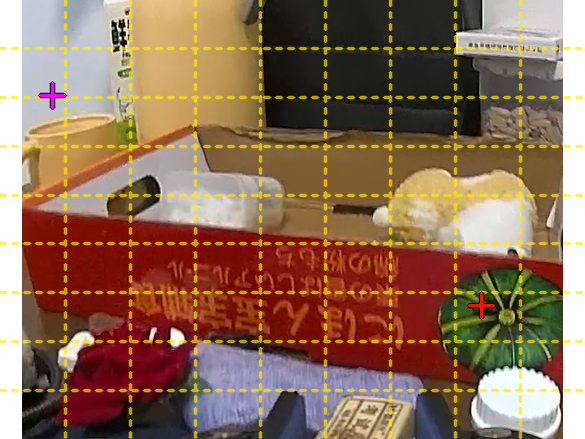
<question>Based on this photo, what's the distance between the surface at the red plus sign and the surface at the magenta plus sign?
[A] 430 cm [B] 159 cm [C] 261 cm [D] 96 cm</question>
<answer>D</answer>
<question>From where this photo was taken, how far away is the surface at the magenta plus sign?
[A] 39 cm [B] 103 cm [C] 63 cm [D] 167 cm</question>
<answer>B</answer>
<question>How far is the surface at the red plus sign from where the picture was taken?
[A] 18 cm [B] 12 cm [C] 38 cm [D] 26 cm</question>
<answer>D</answer>
